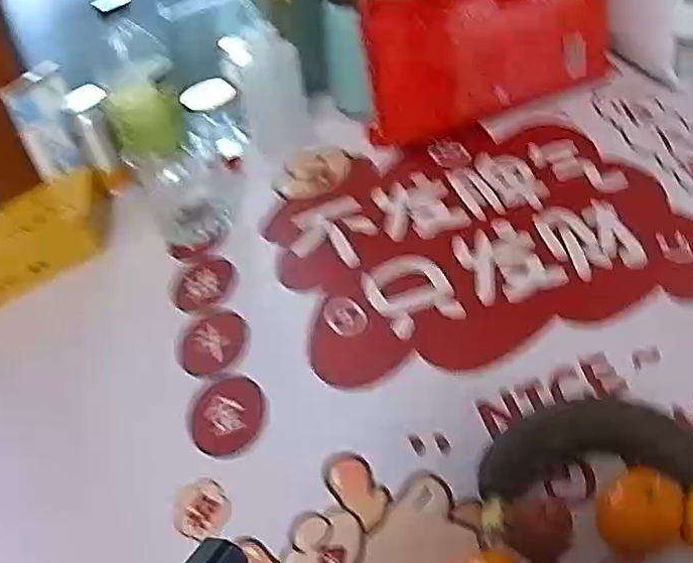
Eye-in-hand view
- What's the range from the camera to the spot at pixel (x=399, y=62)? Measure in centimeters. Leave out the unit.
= 52.3
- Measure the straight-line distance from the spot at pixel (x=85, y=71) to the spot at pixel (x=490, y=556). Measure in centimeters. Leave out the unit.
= 64.1
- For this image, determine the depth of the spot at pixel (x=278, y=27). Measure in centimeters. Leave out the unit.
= 67.9
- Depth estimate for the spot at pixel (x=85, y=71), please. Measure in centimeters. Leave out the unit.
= 63.4
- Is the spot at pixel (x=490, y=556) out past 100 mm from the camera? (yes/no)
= Yes
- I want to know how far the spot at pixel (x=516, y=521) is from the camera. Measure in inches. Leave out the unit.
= 11.1
